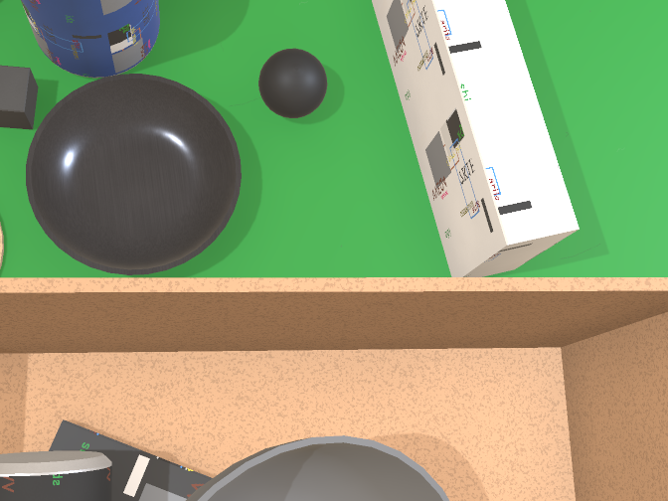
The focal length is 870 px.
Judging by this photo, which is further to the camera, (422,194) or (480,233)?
(422,194)

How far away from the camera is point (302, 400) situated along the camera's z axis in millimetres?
477

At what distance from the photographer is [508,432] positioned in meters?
0.489

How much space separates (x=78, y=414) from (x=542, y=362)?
26.0cm

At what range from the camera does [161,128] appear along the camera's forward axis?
49.9 centimetres

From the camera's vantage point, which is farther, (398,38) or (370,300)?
(398,38)

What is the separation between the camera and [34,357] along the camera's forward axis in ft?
1.510

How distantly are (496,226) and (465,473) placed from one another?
144 millimetres

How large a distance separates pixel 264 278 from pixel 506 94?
0.614 feet

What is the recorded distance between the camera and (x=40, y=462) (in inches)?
14.56

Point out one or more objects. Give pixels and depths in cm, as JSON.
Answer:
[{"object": "bowl", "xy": [133, 174], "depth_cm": 49.2}, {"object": "ball", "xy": [292, 83], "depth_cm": 48.3}, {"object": "cube", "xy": [6, 96], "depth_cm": 46.8}]

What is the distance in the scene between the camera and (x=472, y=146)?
436 millimetres

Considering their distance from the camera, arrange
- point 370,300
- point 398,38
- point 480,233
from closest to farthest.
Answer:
point 370,300, point 480,233, point 398,38

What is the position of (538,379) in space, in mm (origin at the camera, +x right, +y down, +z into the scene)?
(116, 73, 500)

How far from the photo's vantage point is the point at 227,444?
465mm

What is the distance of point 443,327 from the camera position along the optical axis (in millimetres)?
417

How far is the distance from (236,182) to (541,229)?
0.165m

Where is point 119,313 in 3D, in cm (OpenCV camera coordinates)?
(-8.7, 2.6, 35.2)
